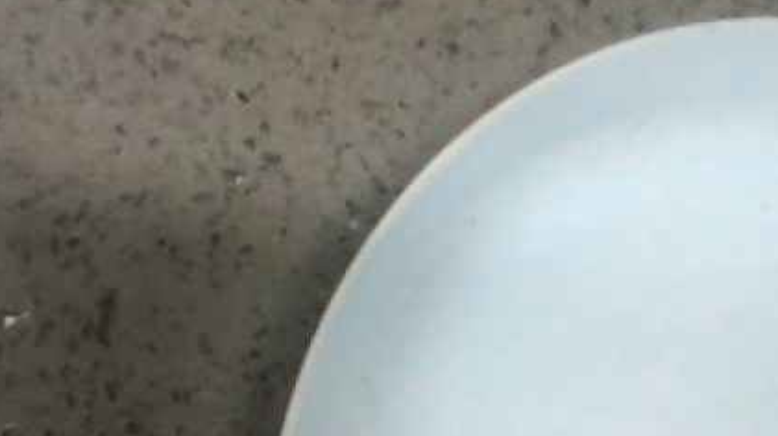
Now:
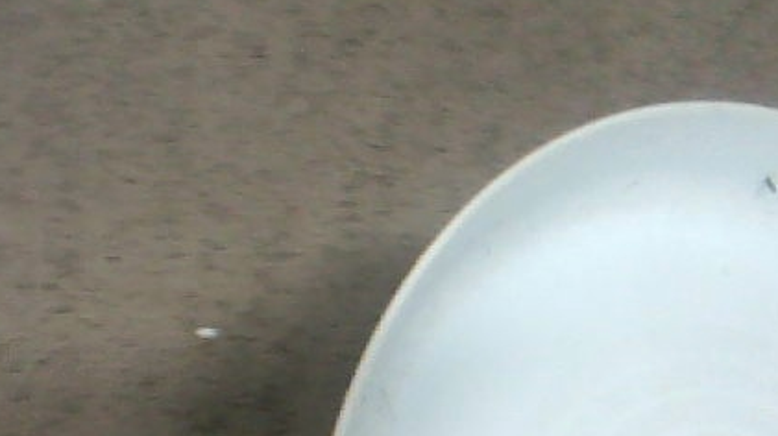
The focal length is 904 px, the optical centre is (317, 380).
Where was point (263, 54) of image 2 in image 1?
out of view
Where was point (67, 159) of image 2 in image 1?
out of view
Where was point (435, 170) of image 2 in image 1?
out of view
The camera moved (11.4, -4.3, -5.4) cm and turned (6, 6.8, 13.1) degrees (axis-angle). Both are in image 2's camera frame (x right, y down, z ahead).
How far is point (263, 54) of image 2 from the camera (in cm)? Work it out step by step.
In image 1: out of view, so can't triangulate
Estimated depth ≈ 29.6 cm
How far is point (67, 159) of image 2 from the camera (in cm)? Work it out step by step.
In image 1: out of view, so can't triangulate
Estimated depth ≈ 26.4 cm
